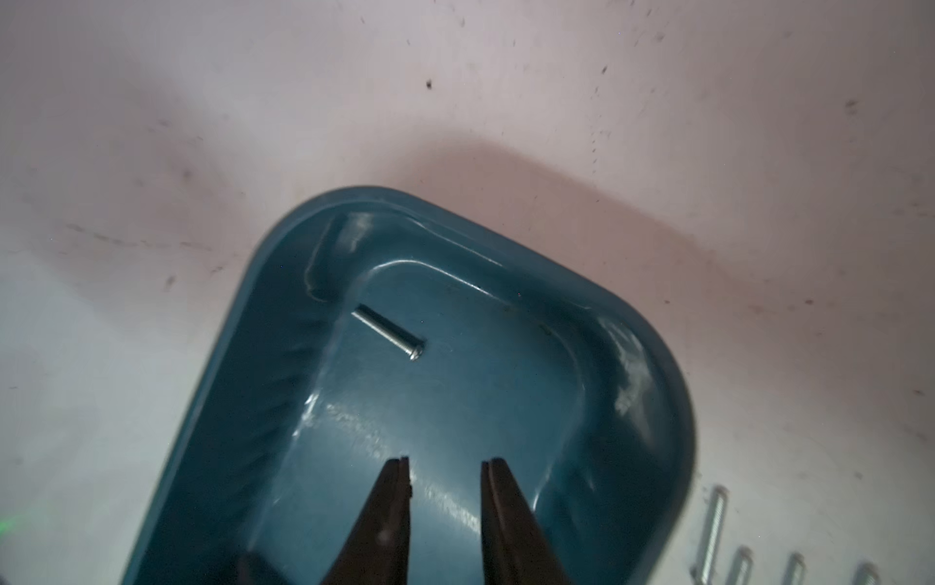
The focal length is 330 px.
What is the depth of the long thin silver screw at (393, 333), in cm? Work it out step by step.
Real size ~ 4.2 cm
Edges: (358, 306), (421, 354)
Size in the image = sqrt((421 - 358)**2 + (354 - 306)**2) = 79 px
Distance from the camera = focal length * real size / size in the image = 330 * 4.2 / 79 = 17.5 cm
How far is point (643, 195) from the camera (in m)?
0.161
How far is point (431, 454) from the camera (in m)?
0.174
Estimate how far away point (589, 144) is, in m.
0.165
